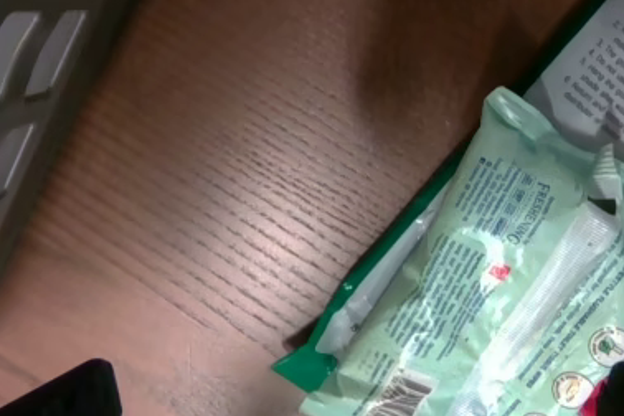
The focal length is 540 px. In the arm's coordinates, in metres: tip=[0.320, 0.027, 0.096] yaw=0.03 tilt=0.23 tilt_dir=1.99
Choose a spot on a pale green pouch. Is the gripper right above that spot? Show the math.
Pale green pouch: at (538, 281)
Going straight down, the gripper lands at: (377, 222)
Gap right in the picture ≈ 0.051 m
Gap up in the picture ≈ -0.007 m
Picture right, in the arm's axes = (cos(yaw), sin(yaw)) = (cos(0.03), sin(0.03)) = (1.000, 0.030)
Picture up, in the arm's axes = (-sin(yaw), cos(yaw)) = (-0.030, 1.000)
Move = gap right × picture right + gap up × picture up = 0.051 × (1.000, 0.030) + (-0.007) × (-0.030, 1.000) = (0.051, -0.005) m
Target = tip + move = (0.320, 0.027) + (0.051, -0.005) = (0.371, 0.022) m
Length of the move = √(0.051² + (-0.005)²) = 0.051 m
Lined up (within 0.02 m)? 0.051 ≥ 0.02, so no
